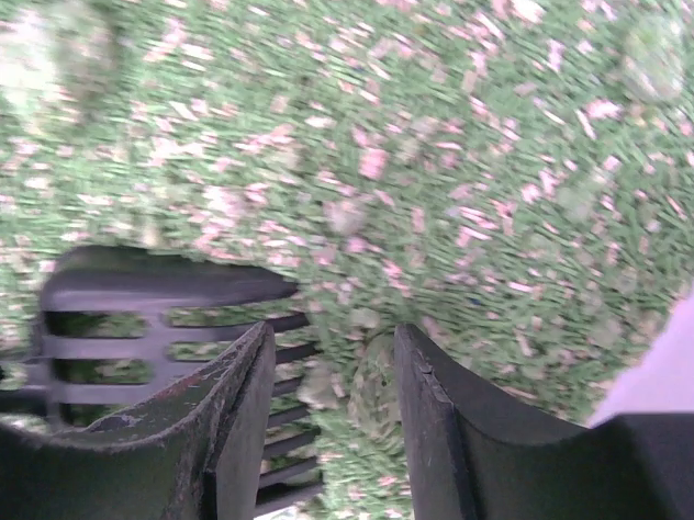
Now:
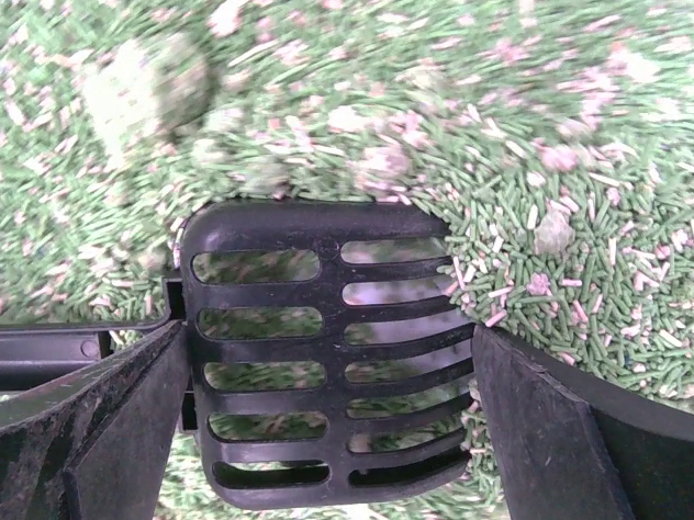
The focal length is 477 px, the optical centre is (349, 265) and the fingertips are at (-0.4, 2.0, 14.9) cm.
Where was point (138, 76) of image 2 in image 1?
[39, 42]
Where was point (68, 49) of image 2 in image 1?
out of view
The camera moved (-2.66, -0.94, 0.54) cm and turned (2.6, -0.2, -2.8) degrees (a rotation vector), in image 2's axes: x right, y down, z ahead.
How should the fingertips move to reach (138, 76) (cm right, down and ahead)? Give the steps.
Match in image 1: (39, 42)
Lens distortion: small
With the camera's turn undone = (39, 42) rotated by (-2.6, 0.2, 2.8) degrees = (58, 54)
Parallax in x = 58 − 138 = -80 px
Pixels from centre = 58 − 349 = -291 px
Depth = (focal length × move right − pixels from centre × move ahead) / parallax = (477 × (-2.66) − (-291) × 0.54) / (-80) = (-1268.82 − (-157.14)) / (-80) = -1111.68 / (-80) = 13.9 cm
Right of the camera = (x − centre x) × depth / focal length = (138 − 349) × 13.9 / 477 = -6.1 cm
Down from the camera = (y − centre y) × depth / focal length = (76 − 265) × 13.9 / 477 = -5.5 cm
Offset = (right, down, depth) − fingertips = (-6.1, -5.5, 13.9) − (-0.4, 2.0, 14.9) = (-5.7, -7.5, -1.0) cm
Would closing now pinch that exact spot? no
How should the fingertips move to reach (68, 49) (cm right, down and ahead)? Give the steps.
Match in image 1: out of view, so can't triangulate
Depth by eye ≈ 14.6 cm
Right of the camera = (x − centre x) × depth / focal length = (68 − 349) × 14.6 / 477 = -8.6 cm
Down from the camera = (y − centre y) × depth / focal length = (49 − 265) × 14.6 / 477 = -6.6 cm
Offset = (right, down, depth) − fingertips = (-8.6, -6.6, 14.6) − (-0.4, 2.0, 14.9) = (-8.2, -8.6, -0.3) cm
Would closing now pinch that exact spot? no
